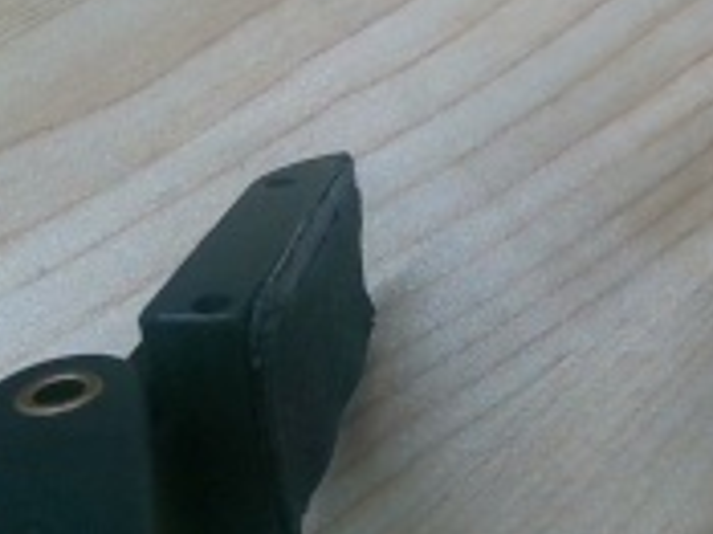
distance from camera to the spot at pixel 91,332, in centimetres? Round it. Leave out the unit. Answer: 12
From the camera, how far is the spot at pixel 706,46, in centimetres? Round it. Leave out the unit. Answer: 12
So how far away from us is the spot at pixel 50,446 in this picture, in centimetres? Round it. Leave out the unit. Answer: 7
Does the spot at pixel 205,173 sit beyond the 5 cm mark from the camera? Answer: yes
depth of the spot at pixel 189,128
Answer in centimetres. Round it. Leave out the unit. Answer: 13
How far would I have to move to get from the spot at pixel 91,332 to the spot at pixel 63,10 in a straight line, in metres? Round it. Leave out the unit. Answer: 0.05
